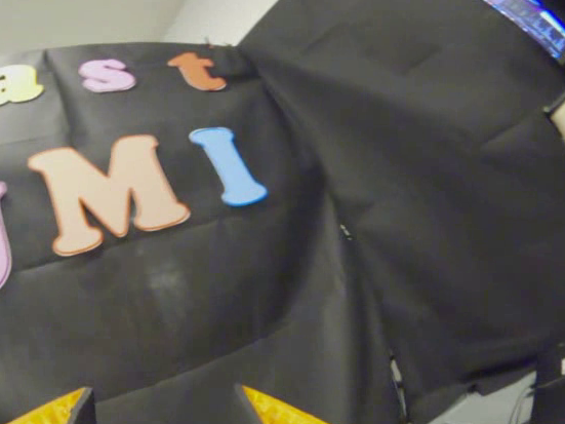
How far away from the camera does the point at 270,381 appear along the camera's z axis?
726 millimetres

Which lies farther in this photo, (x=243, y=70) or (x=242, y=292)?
(x=243, y=70)

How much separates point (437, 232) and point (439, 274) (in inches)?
5.46

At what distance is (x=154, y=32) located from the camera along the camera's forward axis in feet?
7.583

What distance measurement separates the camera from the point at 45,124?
716 millimetres

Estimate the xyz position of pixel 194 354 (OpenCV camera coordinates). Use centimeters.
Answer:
(-18.0, 36.0, 66.0)

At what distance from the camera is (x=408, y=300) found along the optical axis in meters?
0.988

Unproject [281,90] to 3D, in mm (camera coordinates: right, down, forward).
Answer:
(32, -566, 1310)

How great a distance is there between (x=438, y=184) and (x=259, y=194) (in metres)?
0.559

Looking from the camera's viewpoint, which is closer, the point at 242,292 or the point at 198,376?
the point at 198,376

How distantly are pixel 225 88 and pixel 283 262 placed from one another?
2.526 ft

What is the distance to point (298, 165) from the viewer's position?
114.7cm

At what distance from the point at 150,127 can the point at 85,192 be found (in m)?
0.322

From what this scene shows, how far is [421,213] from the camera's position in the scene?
0.986 m

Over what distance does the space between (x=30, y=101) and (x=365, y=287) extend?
118.6 centimetres

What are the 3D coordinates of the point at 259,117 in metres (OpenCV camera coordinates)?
(-0.061, -0.394, 1.191)

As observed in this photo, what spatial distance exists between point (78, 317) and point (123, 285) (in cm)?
12.8

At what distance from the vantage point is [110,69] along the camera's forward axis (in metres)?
0.928

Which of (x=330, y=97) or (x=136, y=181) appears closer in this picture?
(x=136, y=181)

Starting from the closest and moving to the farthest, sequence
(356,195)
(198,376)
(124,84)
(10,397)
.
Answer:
(10,397)
(198,376)
(124,84)
(356,195)

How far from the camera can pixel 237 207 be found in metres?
0.906

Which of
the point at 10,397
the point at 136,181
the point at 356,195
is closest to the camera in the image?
the point at 10,397

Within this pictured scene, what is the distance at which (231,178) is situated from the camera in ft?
3.077
